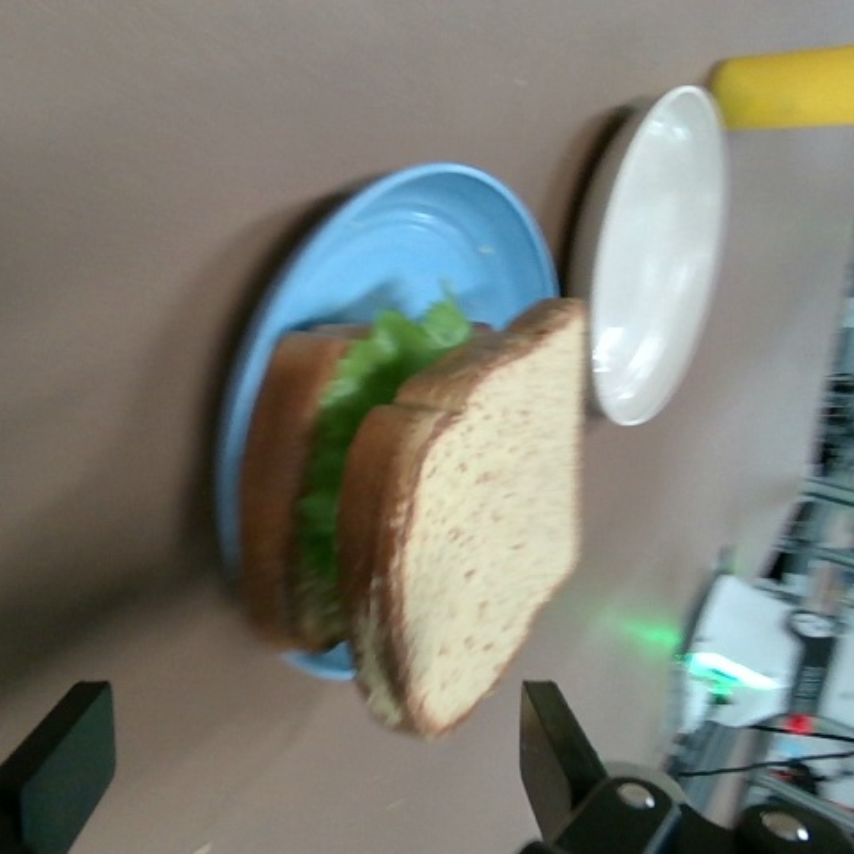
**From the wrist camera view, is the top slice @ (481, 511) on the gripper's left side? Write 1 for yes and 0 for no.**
0

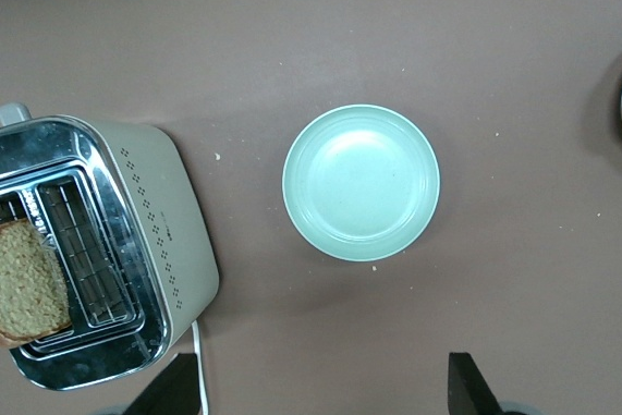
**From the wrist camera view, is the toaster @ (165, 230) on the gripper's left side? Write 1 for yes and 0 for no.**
1

